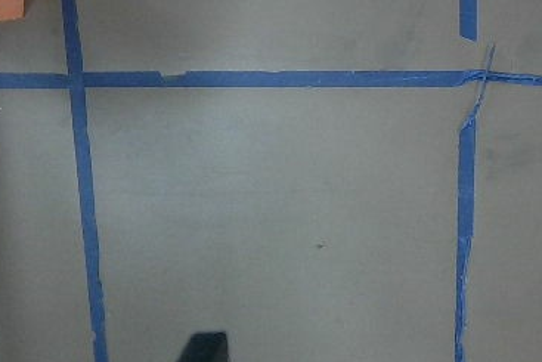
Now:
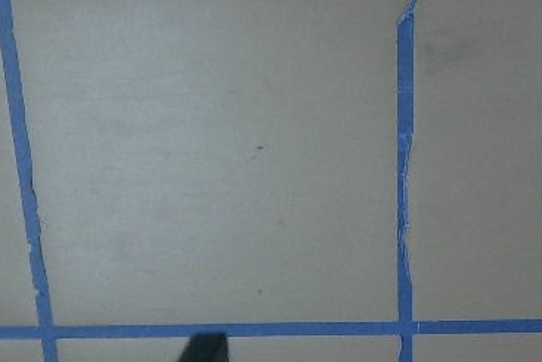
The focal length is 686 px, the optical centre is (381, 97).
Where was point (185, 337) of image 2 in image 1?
out of view
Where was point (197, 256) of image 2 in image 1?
[255, 350]
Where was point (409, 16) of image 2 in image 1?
[471, 123]
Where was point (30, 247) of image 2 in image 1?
[94, 335]
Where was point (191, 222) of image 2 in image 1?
[250, 316]
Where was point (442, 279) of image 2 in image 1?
out of view
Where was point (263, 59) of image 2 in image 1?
[326, 161]
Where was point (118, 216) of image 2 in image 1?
[180, 308]
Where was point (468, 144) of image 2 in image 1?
[529, 249]
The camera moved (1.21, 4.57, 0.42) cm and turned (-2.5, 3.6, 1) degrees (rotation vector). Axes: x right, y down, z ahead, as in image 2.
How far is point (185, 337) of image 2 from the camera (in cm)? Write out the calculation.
Same point in image 1: out of view, so can't triangulate
Depth ≈ 46.8 cm
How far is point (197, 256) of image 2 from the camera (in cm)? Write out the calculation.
Same point in image 1: (255, 350)
Lens distortion: small
Without the rotation = (255, 350) rotated by (2.5, -3.6, -1) degrees = (216, 322)
Disparity in y = 322 − 256 = 66 px
Pixels from centre = 322 − 97 = 225 px
Depth = (focal length × move down − pixels from centre × move ahead) ÷ disparity = (686 × 4.57 − 225 × 0.42) ÷ 66 = (3135.02 − 94.5) ÷ 66 = 3040.52 ÷ 66 = 46.1 cm
